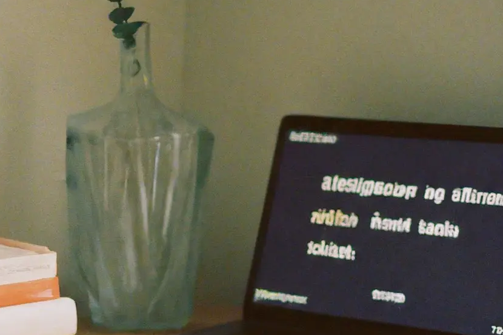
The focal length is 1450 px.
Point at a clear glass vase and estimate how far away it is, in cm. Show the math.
Position in the image: (136, 202)
Opposite edges: (138, 30), (138, 328)
Apparent span = 328 − 30 = 298 px
Actual span ≈ 22.3 cm
Depth = focal length × actual span / apparent span = 1450 × 22.3 / 298 = 108.5 cm
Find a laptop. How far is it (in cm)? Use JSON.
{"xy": [396, 258], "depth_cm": 102.4}
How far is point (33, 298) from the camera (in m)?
0.968
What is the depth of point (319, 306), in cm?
104.6
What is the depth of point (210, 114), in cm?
125.7
